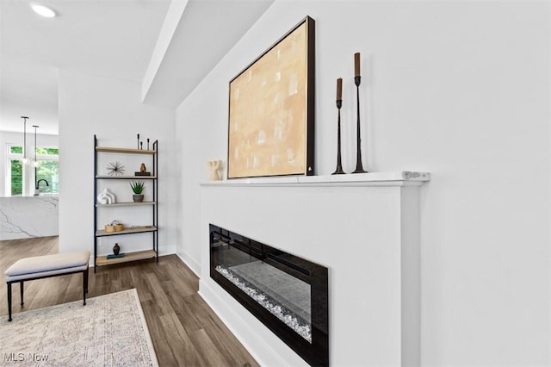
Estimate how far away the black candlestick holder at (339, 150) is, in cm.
125.1
